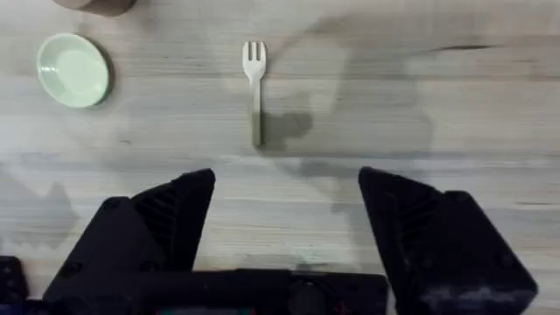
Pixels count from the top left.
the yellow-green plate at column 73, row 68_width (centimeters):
8
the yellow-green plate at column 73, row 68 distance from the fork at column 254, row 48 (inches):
8
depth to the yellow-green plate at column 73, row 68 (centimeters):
36
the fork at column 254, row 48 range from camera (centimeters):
34
